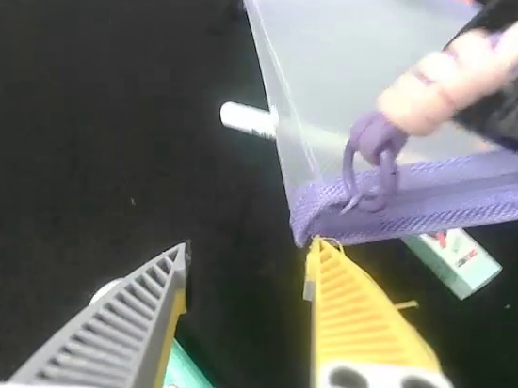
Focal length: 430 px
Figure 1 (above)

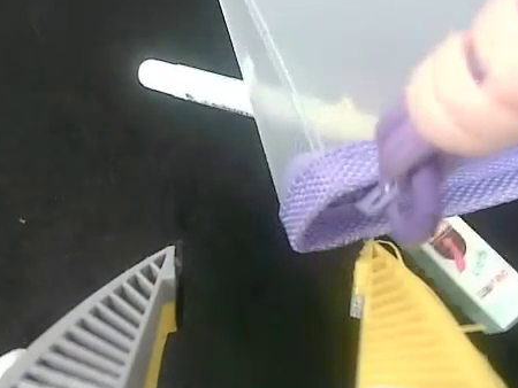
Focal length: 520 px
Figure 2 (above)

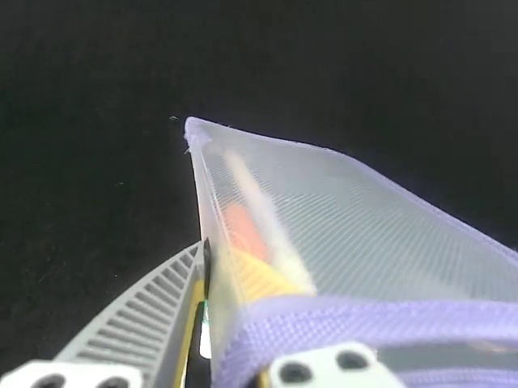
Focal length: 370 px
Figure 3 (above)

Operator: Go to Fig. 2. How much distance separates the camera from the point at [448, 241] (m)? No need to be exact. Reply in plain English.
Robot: Around 0.16 m.
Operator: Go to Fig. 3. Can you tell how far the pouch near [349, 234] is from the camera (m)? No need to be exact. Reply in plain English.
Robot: Looks like 0.21 m.
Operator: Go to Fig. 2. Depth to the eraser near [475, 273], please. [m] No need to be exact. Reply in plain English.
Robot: The eraser near [475, 273] sits about 0.15 m away.
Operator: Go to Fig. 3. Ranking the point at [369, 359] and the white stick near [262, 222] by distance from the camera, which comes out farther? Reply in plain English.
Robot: The white stick near [262, 222] sits farther back.
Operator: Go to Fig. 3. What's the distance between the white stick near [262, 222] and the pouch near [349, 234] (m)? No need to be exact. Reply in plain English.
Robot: My estimate is 0.05 m.
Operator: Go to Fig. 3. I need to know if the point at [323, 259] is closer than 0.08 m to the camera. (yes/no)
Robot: No.
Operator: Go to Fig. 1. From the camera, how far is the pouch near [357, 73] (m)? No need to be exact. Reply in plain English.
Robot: Roughly 0.26 m from the viewpoint.
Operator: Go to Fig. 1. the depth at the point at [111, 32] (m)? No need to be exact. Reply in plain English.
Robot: 0.30 m.
